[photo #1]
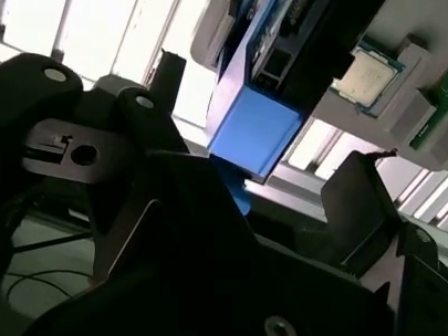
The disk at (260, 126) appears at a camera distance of 137 mm.
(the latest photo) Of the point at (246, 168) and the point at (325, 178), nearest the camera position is the point at (246, 168).
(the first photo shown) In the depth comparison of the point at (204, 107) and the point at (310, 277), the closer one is the point at (310, 277).
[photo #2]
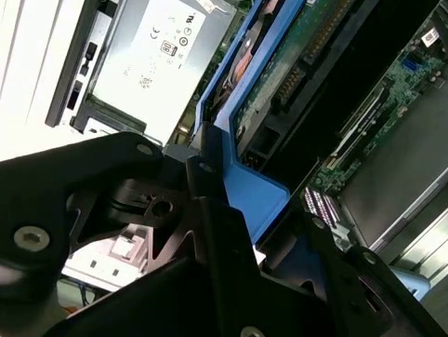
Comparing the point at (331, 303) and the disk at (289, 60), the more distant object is the disk at (289, 60).
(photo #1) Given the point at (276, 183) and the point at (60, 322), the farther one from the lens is the point at (276, 183).
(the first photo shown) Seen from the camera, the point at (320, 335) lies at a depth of 76 mm.
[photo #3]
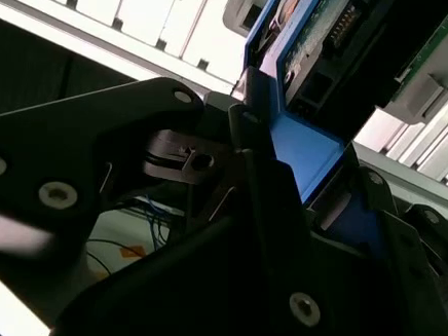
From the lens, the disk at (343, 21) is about 114 mm away.
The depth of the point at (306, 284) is 71 mm.
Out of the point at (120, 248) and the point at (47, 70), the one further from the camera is the point at (120, 248).
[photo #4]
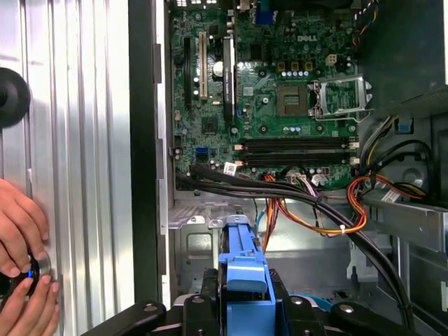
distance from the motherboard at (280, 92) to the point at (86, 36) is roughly 284 mm
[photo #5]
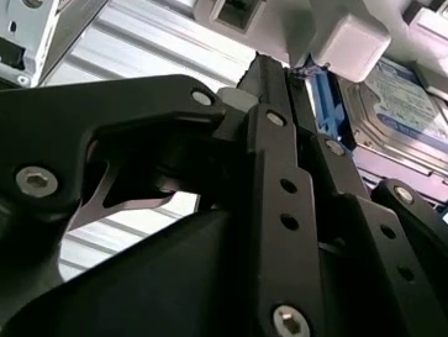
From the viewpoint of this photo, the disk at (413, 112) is 302 mm away.
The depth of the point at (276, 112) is 123 mm.
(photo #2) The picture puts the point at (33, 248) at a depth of 65 mm.
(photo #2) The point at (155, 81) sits 308 mm from the camera.
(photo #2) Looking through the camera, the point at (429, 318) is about 102 mm away.
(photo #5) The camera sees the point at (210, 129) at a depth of 112 mm.
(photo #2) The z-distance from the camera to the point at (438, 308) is 1875 mm.
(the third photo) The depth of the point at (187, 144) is 110 mm.
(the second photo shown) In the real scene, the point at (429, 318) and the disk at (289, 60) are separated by 92 mm, point to point.
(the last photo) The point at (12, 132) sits 79 mm from the camera.
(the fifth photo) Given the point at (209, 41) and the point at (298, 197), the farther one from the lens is the point at (209, 41).
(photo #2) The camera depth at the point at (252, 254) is 85 mm.
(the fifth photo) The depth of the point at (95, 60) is 393 mm.
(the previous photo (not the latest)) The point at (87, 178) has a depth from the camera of 389 mm.
